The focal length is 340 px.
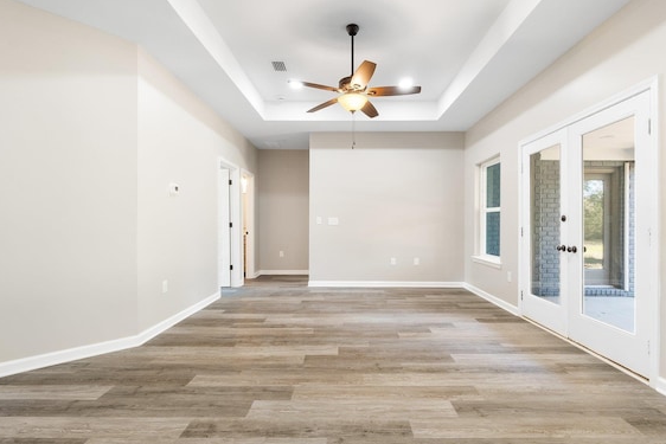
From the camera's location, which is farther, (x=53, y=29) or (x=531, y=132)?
(x=531, y=132)

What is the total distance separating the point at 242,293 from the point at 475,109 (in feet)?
14.6

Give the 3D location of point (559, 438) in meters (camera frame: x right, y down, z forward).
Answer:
(1.15, 1.09, 1.64)

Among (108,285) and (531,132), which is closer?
(108,285)

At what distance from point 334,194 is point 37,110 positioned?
13.3ft

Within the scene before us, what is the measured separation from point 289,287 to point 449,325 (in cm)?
309

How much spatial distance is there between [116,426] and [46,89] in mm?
2508

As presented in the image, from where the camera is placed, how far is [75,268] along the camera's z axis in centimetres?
282

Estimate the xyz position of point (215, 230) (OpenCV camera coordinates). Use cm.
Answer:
(-170, 13, 503)

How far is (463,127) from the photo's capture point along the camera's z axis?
564 centimetres

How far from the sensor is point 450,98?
182 inches

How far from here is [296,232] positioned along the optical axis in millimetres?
7432

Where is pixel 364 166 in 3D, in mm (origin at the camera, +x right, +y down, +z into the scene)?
(565, -970, 5989)

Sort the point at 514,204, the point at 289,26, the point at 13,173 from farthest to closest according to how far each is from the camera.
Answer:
the point at 514,204 → the point at 289,26 → the point at 13,173

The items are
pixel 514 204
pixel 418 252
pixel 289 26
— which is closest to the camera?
pixel 289 26

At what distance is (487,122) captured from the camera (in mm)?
4971

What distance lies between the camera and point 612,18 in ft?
8.43

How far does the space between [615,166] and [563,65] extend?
118 cm

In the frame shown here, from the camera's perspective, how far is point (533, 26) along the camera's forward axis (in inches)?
109

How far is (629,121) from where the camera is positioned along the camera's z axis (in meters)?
2.42

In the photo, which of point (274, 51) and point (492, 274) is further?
point (492, 274)

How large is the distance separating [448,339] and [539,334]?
3.10 feet

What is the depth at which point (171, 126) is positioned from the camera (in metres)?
3.76
